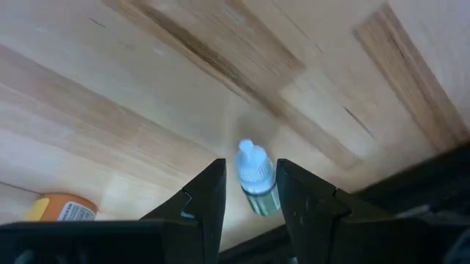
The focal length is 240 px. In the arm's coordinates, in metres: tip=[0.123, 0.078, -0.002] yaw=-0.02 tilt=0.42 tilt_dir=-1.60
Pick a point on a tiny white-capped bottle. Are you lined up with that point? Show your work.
Tiny white-capped bottle: at (255, 180)
Going straight down, the gripper lands at: (256, 168)
Error right in the image ≈ 0.000 m
Error up in the image ≈ -0.004 m
Image right, in the arm's axes = (cos(yaw), sin(yaw)) = (cos(-0.02), sin(-0.02)) = (1.000, -0.020)
Image up, in the arm's axes = (-sin(yaw), cos(yaw)) = (0.020, 1.000)
Move = error right × image right + error up × image up = 0.000 × (1.000, -0.020) + (-0.004) × (0.020, 1.000) = (0.000, -0.004) m
Goal = tip + move = (0.123, 0.078) + (0.000, -0.004) = (0.123, 0.074) m
Length of the move = √(0.000² + (-0.004)²) = 0.004 m
Lined up (within 0.02 m)? 0.004 < 0.02, so yes
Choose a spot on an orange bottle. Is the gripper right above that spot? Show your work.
Orange bottle: at (63, 207)
Going straight down, the gripper lands at: (256, 168)
Error right in the image ≈ -0.108 m
Error up in the image ≈ -0.036 m
Image right, in the arm's axes = (cos(yaw), sin(yaw)) = (cos(-0.02), sin(-0.02)) = (1.000, -0.020)
Image up, in the arm's axes = (-sin(yaw), cos(yaw)) = (0.020, 1.000)
Move = error right × image right + error up × image up = -0.108 × (1.000, -0.020) + (-0.036) × (0.020, 1.000) = (-0.109, -0.034) m
Goal = tip + move = (0.123, 0.078) + (-0.109, -0.034) = (0.014, 0.044) m
Length of the move = √((-0.109)² + (-0.034)²) = 0.114 m
Lined up (within 0.02 m)? 0.114 ≥ 0.02, so no
